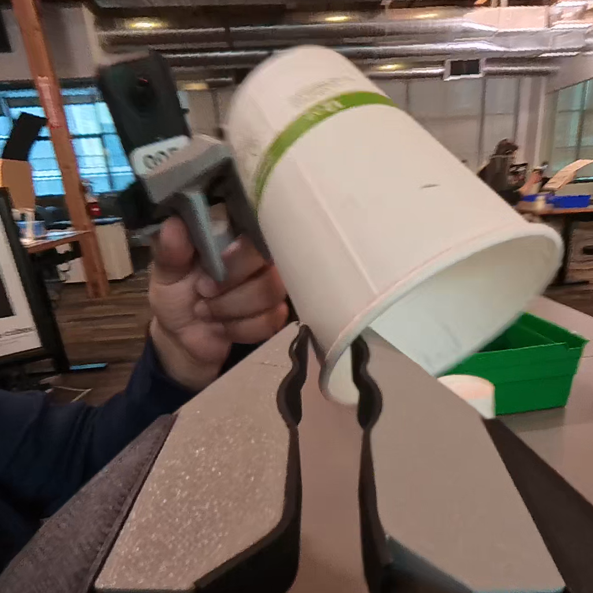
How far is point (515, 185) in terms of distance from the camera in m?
4.303

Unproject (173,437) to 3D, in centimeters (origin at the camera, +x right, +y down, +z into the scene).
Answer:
(-2.3, 2.8, 8.8)

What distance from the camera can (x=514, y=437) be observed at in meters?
0.084

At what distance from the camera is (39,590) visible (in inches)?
2.36

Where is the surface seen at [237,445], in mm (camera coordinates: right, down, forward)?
(-11, 29, 85)

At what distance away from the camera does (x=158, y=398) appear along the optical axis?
1.234 feet

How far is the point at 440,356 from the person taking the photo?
0.182m

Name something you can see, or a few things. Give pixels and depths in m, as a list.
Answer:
- green bin (527, 374): 0.589 m

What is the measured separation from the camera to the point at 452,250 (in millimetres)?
116

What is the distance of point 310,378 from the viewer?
2.554ft

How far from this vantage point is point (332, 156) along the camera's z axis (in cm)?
14.8
